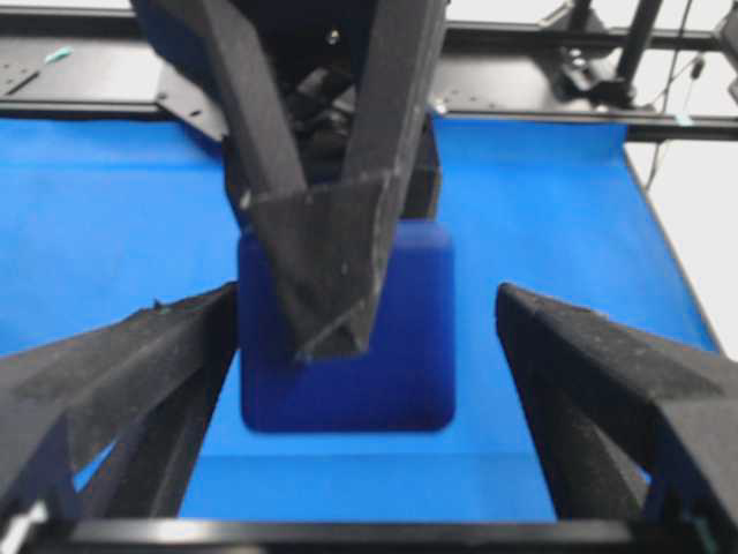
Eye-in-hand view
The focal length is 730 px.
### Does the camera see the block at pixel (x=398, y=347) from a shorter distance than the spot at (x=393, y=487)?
yes

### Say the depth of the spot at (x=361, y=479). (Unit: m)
approx. 0.427 metres

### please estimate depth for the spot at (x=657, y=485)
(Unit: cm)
approx. 9.0 centimetres

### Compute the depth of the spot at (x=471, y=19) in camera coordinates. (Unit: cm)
approx. 78.2 centimetres

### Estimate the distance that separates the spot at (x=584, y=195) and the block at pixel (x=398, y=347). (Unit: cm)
approx. 52.5 centimetres

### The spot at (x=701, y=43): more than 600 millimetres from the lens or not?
yes

